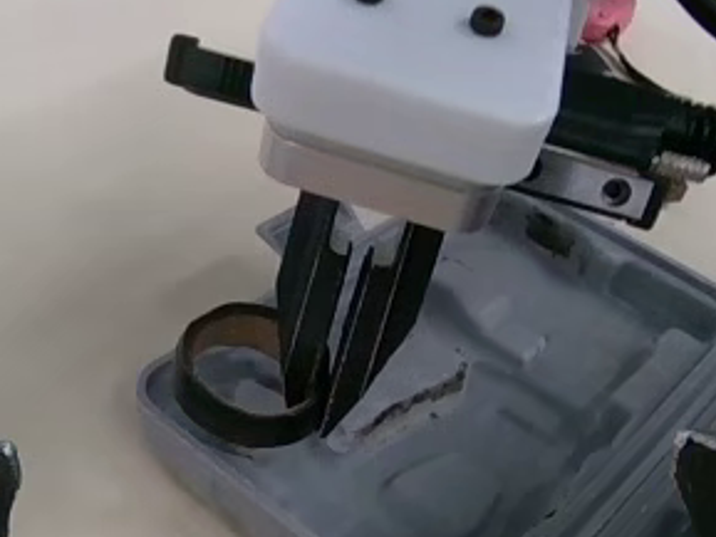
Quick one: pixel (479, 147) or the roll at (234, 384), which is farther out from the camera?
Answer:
The roll at (234, 384)
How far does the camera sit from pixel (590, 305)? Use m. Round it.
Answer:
0.37 meters
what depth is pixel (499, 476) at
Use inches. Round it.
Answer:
11 inches
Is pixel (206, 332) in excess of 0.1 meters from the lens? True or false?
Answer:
True
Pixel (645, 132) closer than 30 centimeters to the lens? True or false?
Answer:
True
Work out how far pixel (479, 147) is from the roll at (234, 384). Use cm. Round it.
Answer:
16 centimeters
